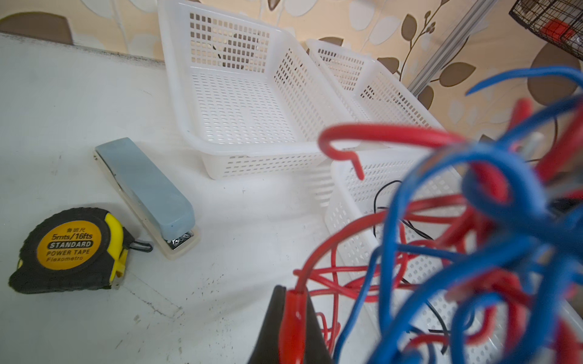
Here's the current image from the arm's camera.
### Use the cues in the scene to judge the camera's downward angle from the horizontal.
47°.

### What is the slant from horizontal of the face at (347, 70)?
80°.

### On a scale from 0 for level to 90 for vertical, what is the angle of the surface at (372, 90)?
82°.

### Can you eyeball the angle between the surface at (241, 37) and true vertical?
12°.

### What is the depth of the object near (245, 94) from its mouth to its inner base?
0.101 m.

